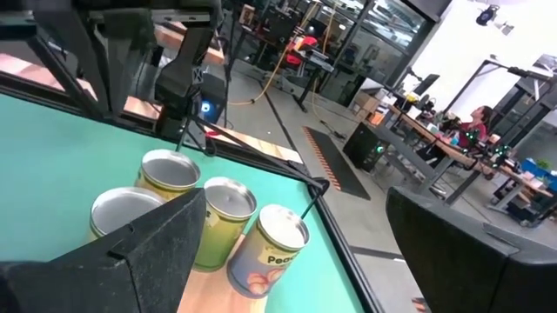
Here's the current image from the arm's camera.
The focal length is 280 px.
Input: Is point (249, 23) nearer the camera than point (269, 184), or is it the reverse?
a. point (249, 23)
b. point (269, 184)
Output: b.
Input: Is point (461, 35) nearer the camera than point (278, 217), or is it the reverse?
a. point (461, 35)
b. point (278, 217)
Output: b.
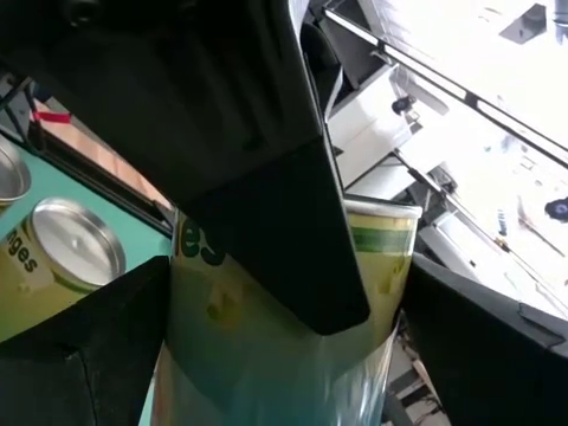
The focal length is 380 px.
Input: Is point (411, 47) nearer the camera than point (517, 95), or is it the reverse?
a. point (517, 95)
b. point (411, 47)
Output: a.
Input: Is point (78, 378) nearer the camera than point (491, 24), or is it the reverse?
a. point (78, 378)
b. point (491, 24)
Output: a.
